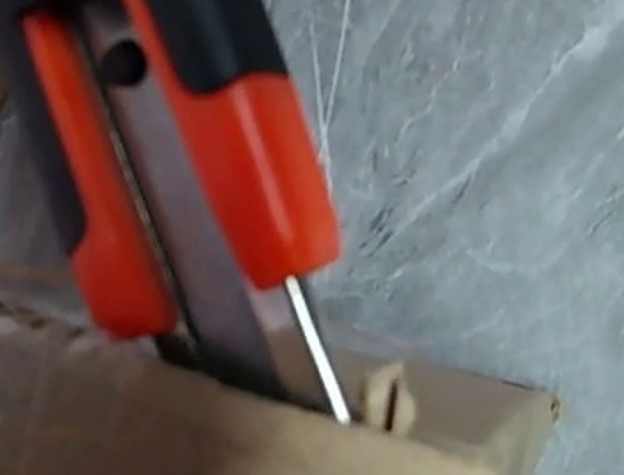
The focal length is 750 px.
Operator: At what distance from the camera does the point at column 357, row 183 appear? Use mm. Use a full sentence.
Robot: In this image, the depth of the point at column 357, row 183 is roughly 257 mm.
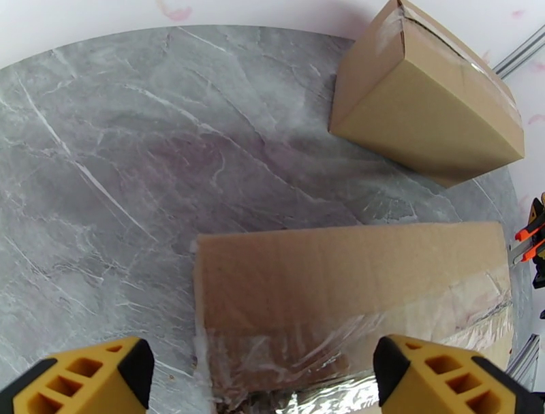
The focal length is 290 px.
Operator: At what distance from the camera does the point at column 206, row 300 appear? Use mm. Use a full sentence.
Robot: In this image, the depth of the point at column 206, row 300 is roughly 104 mm.
